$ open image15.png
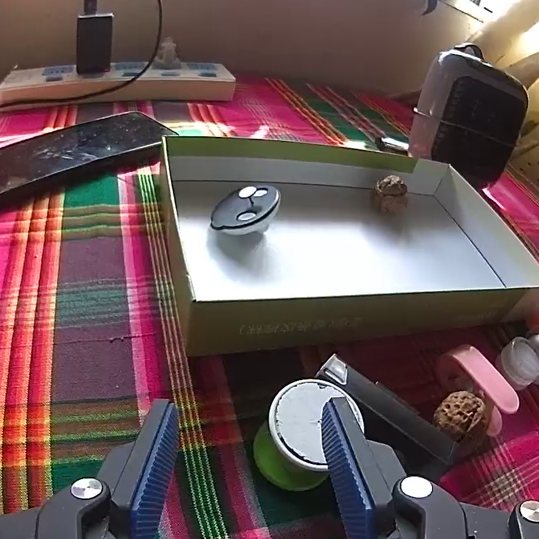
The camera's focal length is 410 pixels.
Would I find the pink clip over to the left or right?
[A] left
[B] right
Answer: [B] right
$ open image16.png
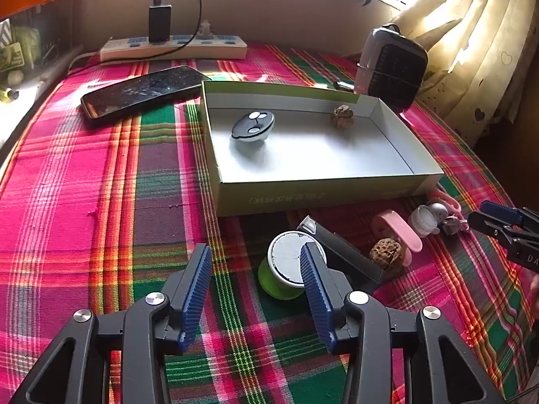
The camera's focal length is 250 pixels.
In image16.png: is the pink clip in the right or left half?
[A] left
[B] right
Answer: [B] right
